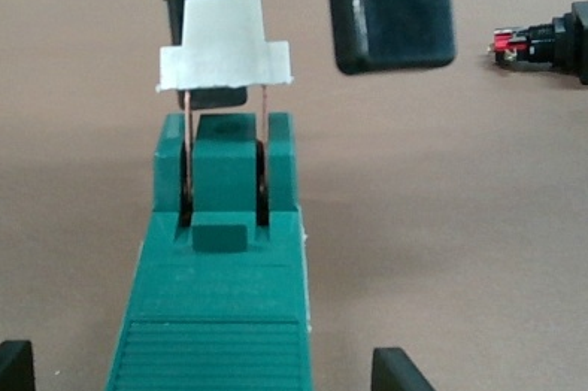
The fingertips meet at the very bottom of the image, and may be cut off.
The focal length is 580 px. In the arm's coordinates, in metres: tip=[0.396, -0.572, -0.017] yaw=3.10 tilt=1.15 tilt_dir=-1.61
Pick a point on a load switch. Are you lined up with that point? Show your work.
Load switch: at (209, 345)
Where the gripper would land if lowered vertically: (207, 375)
Gap right in the image ≈ 0.003 m
Gap up in the image ≈ -0.023 m, ignoring height (the point only appears above the landing spot because of the viewpoint)
Image right, in the arm's axes = (cos(yaw), sin(yaw)) = (cos(3.10), sin(3.10)) = (-0.999, 0.042)
Image up, in the arm's axes = (-sin(yaw), cos(yaw)) = (-0.042, -0.999)
Move = gap right * image right + gap up * image up = 0.003 * (-0.999, 0.042) + (-0.023) * (-0.042, -0.999) = (-0.002, 0.023) m
Goal = tip + move = (0.396, -0.572) + (-0.002, 0.023) = (0.394, -0.549) m
Distance to move = sqrt((-0.002)^2 + 0.023^2) = 0.023 m
Lined up (within 0.02 m)? 0.023 >= 0.02, so no
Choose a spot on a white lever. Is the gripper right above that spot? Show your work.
White lever: at (224, 57)
Where the gripper would land if lowered vertically: (207, 375)
Gap right in the image ≈ 0.007 m
Gap up in the image ≈ 0.056 m
Image right, in the arm's axes = (cos(yaw), sin(yaw)) = (cos(3.10), sin(3.10)) = (-0.999, 0.042)
Image up, in the arm's axes = (-sin(yaw), cos(yaw)) = (-0.042, -0.999)
Move = gap right * image right + gap up * image up = 0.007 * (-0.999, 0.042) + 0.056 * (-0.042, -0.999) = (-0.009, -0.056) m
Goal = tip + move = (0.396, -0.572) + (-0.009, -0.056) = (0.387, -0.628) m
Distance to move = sqrt((-0.009)^2 + (-0.056)^2) = 0.057 m
Lined up (within 0.02 m)? 0.057 >= 0.02, so no
